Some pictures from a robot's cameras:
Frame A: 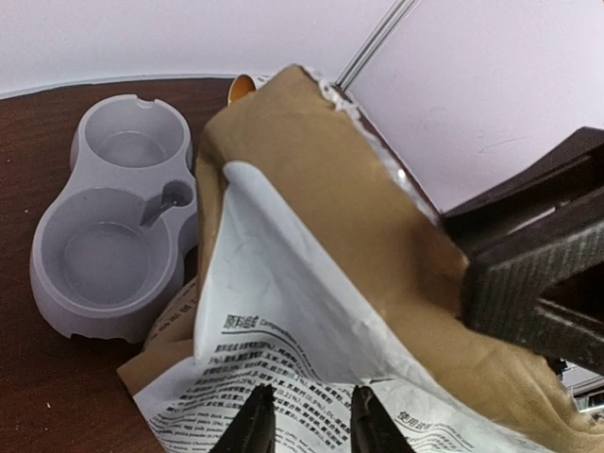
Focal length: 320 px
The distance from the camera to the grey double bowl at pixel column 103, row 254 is 0.272 m.
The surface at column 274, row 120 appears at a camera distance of 0.078 m.
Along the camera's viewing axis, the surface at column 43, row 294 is 0.196 m out.
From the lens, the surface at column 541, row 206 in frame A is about 0.070 m away.
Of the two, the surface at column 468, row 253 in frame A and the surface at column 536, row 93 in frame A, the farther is the surface at column 536, row 93 in frame A.
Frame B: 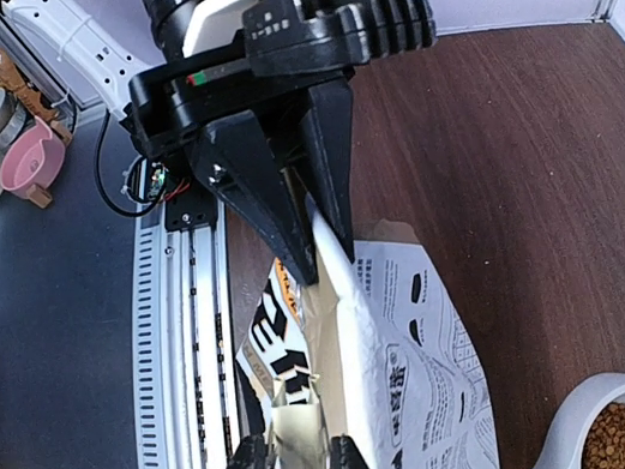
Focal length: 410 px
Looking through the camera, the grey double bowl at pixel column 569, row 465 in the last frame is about 0.275 m away.
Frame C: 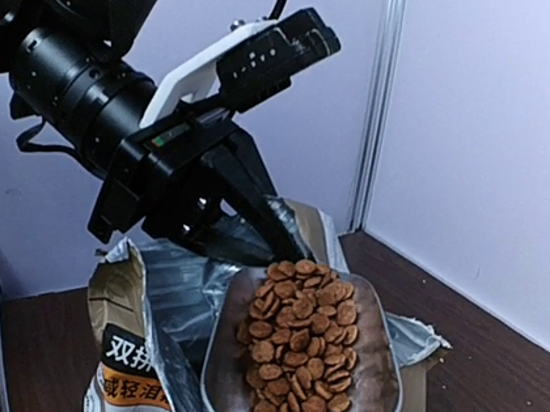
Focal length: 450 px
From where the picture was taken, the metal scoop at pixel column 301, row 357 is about 0.143 m away.
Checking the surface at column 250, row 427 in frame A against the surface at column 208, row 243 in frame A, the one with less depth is the surface at column 250, row 427 in frame A.
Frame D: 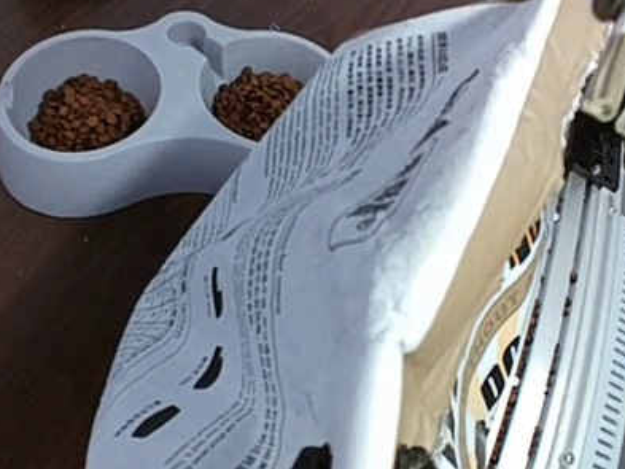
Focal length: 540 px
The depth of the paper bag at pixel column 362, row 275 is 0.103 m.
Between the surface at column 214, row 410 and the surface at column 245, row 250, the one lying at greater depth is the surface at column 245, row 250.
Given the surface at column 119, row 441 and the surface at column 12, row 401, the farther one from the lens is the surface at column 12, row 401.
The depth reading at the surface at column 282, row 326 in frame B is 0.214 m.
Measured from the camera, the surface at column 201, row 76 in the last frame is 0.403 m away.
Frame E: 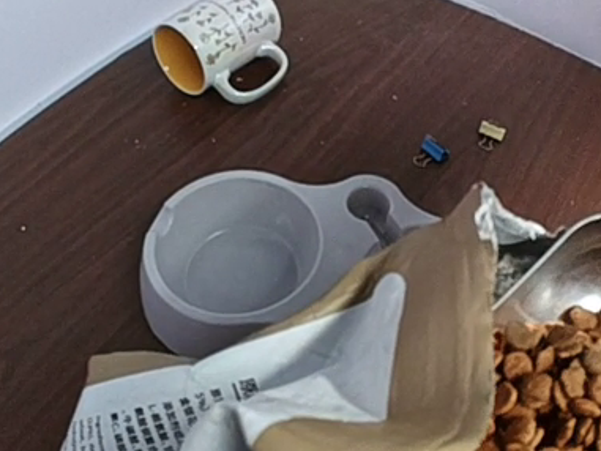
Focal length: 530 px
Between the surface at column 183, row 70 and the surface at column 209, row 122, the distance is 0.073 m.
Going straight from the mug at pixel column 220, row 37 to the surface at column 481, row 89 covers 0.295 m.
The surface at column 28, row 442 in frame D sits 0.289 m from the camera.
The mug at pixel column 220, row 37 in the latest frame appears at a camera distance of 0.507 m.
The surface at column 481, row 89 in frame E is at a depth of 0.567 m.
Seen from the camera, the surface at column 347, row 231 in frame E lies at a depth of 0.385 m.
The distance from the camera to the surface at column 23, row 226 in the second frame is 0.555 m.
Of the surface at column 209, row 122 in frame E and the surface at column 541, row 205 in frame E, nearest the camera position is the surface at column 541, row 205 in frame E.
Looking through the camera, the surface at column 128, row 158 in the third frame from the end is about 0.186 m away.
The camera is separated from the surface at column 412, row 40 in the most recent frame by 0.624 m.
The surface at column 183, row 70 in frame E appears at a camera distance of 0.552 m.
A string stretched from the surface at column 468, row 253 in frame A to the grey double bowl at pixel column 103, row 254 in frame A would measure 0.317 m.
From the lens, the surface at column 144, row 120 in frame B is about 0.138 m away.
